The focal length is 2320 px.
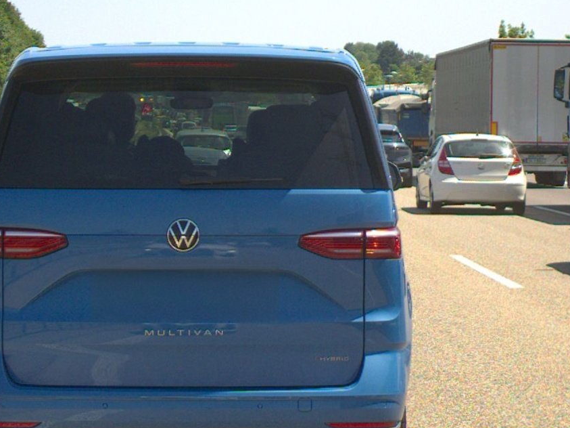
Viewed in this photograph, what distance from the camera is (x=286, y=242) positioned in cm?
921

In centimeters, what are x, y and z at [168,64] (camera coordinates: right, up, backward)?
(-46, 59, -920)

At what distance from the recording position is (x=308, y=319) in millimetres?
9222

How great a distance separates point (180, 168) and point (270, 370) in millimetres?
881

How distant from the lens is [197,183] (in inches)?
362

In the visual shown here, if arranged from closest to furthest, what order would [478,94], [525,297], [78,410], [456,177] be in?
[78,410] → [525,297] → [456,177] → [478,94]

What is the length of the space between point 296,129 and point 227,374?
40.2 inches

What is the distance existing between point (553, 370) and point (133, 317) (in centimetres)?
607

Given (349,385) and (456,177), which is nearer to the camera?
(349,385)

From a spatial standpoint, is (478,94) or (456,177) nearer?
(456,177)

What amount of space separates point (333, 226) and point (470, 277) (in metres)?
15.0

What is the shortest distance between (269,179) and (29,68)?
1070 mm

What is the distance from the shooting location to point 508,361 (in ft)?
50.1

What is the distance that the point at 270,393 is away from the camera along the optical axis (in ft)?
30.1

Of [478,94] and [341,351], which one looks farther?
[478,94]

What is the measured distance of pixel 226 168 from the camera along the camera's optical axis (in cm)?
919

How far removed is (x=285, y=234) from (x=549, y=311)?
10.6 metres

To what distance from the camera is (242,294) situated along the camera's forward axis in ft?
30.4

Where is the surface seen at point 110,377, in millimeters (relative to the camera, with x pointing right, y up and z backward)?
(-693, -644, -9202)

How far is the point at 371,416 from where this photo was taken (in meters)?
9.14

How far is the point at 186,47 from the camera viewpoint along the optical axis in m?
9.76

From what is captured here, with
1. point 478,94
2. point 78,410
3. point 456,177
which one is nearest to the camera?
point 78,410

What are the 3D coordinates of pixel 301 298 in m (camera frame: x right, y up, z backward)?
(0.07, -0.34, -9.26)
